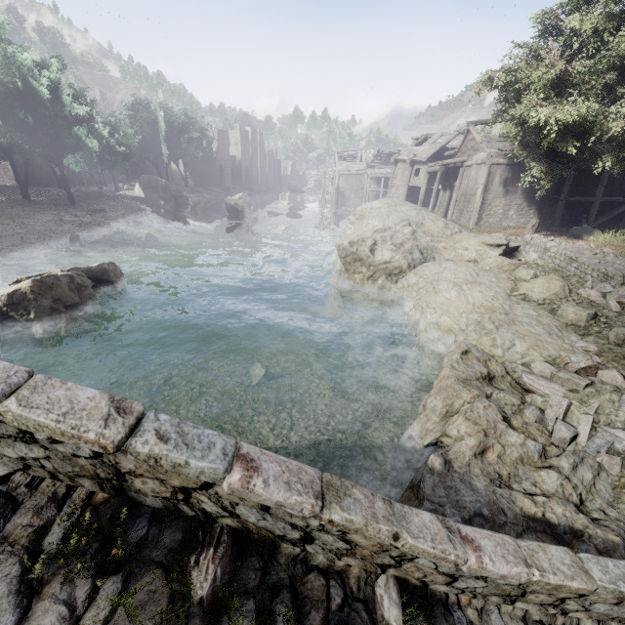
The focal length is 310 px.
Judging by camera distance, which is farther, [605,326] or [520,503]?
[605,326]

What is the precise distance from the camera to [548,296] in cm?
1045

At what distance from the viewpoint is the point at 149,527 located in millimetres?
2219

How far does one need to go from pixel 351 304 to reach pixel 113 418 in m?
12.6

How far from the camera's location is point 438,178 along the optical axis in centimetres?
2934

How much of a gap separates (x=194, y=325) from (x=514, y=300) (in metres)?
11.9

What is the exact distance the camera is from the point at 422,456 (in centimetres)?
644

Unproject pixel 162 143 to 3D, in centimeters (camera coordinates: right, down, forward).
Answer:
(-2022, -2286, 4216)

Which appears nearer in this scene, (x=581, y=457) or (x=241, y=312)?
(x=581, y=457)

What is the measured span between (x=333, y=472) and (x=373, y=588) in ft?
12.6

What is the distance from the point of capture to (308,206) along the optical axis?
59.0 meters

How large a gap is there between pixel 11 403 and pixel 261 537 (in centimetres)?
196

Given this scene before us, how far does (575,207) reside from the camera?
2492 cm

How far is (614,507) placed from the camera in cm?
506

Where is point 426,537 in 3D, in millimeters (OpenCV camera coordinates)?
(944, 1868, 2594)

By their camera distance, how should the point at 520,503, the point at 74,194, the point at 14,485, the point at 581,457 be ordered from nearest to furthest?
the point at 14,485 → the point at 520,503 → the point at 581,457 → the point at 74,194

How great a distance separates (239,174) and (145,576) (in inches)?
2999

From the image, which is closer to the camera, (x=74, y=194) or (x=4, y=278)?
(x=4, y=278)

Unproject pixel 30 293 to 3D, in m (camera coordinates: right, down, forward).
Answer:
(-8.52, -0.58, 9.45)

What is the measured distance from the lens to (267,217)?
119ft

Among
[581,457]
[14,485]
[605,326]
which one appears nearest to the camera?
[14,485]

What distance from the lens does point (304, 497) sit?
7.45 feet

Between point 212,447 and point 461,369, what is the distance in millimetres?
6353
